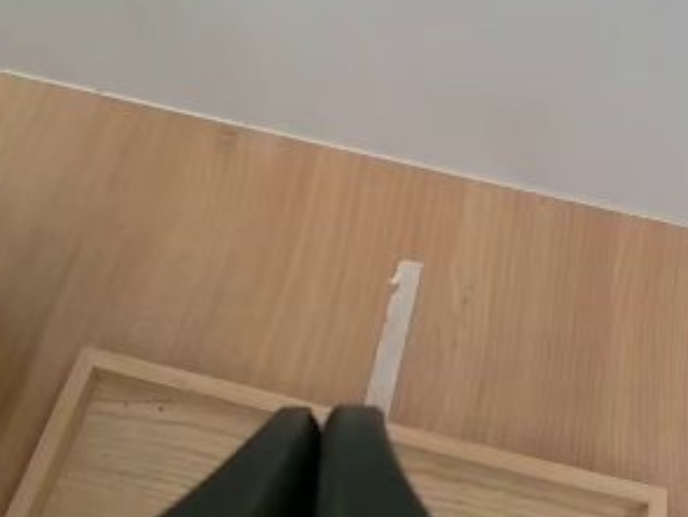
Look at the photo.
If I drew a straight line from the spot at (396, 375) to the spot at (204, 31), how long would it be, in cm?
18.9 centimetres
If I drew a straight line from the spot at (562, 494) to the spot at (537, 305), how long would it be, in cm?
9.7 centimetres
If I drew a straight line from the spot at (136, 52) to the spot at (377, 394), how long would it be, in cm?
21.1 centimetres
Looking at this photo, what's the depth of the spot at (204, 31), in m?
0.440 metres
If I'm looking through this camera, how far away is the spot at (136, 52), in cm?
46.8 centimetres
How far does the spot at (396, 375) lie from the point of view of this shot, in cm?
43.1 centimetres
